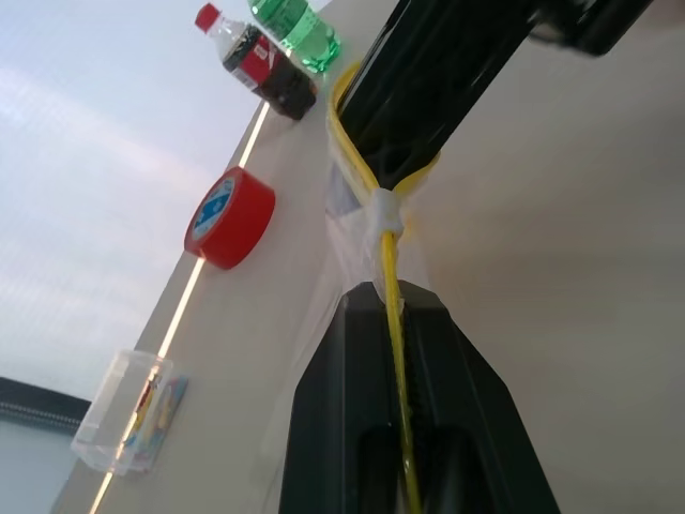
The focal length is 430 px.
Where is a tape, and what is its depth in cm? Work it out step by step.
Location: (231, 216)
Opposite edges: (206, 260), (255, 179)
Size in the image = sqrt((255 - 206)^2 + (260 - 179)^2) = 95 px
Physical size: about 9.9 cm
Depth = focal length * physical size / size in the image = 430 * 9.9 / 95 = 44.8 cm
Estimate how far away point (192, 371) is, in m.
0.397
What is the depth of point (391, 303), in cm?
7.5
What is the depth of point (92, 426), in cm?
40.4
